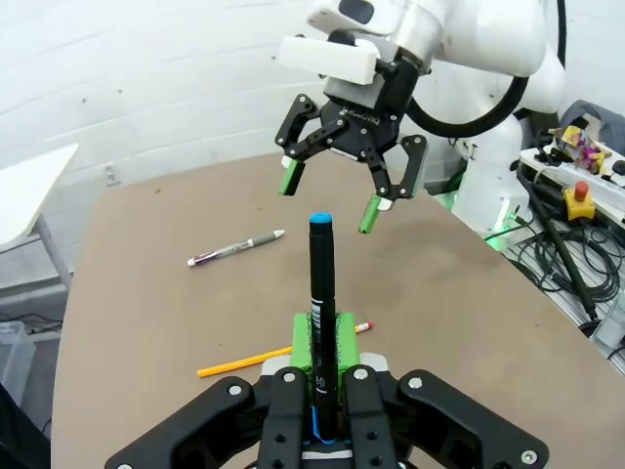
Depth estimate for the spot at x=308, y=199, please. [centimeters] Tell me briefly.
Looking through the camera, the spot at x=308, y=199 is about 57.5 centimeters away.
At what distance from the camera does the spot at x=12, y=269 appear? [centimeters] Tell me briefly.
Looking through the camera, the spot at x=12, y=269 is about 138.5 centimeters away.
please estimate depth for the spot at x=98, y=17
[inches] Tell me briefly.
In this image, the depth of the spot at x=98, y=17 is roughly 39.5 inches.
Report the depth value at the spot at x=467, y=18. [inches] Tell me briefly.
The estimated depth of the spot at x=467, y=18 from the camera is 11.2 inches.
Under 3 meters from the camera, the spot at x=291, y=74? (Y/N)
Y
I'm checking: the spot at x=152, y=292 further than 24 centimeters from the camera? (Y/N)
Y
